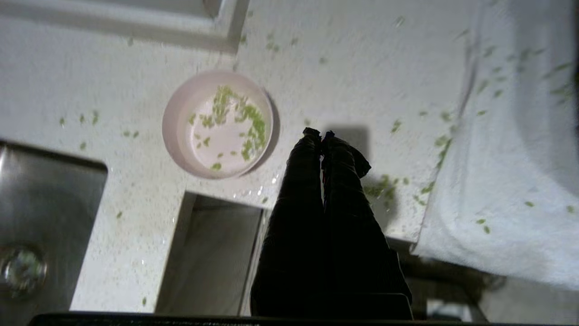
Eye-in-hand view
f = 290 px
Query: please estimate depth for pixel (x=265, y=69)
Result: Around 433 mm.
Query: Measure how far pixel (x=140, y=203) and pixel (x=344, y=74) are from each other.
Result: Around 342 mm, point to point.
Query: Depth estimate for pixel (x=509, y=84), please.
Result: Roughly 375 mm from the viewpoint.
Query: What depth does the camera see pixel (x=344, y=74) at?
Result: Around 417 mm.
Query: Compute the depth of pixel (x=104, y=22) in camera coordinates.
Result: 465 mm or so.
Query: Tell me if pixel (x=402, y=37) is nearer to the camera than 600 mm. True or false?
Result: True.
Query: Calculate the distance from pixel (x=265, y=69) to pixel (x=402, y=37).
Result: Close to 200 mm.
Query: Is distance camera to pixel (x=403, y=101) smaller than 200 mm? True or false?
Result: False.
